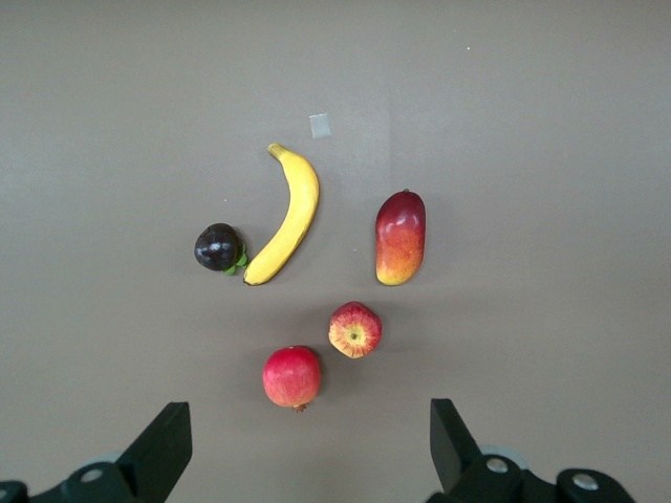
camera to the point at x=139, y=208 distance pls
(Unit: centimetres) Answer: 56.2 centimetres, roughly.
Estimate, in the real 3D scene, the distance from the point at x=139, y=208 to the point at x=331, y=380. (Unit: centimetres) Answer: I'd say 36.3 centimetres.
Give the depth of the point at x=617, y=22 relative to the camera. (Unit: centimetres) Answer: Maybe 50.9 centimetres.
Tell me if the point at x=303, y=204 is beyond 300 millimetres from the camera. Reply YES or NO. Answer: YES.
